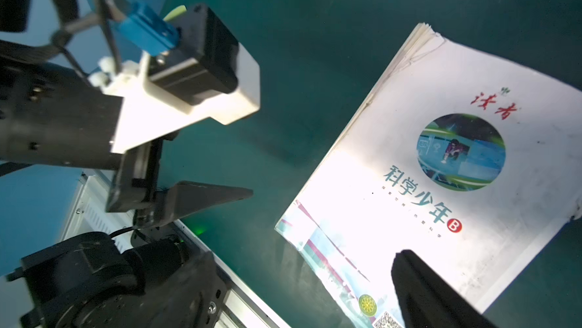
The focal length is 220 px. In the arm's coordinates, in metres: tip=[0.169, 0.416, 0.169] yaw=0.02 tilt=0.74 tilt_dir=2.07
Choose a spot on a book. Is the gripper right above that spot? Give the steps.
Book: at (468, 158)
Going straight down, the gripper lands at: (355, 223)
Offset right in the image ≈ 0.102 m
Offset up in the image ≈ 0.058 m
Image right, in the arm's axes = (cos(yaw), sin(yaw)) = (cos(0.02), sin(0.02)) = (1.000, 0.020)
Image up, in the arm's axes = (-sin(yaw), cos(yaw)) = (-0.020, 1.000)
Move = offset right × image right + offset up × image up = 0.102 × (1.000, 0.020) + 0.058 × (-0.020, 1.000) = (0.101, 0.060) m
New position = tip + move = (0.169, 0.416) + (0.101, 0.060) = (0.270, 0.476) m
Distance to move = √(0.101² + 0.060²) = 0.117 m
Lined up (within 0.02 m)? 0.117 ≥ 0.02, so no
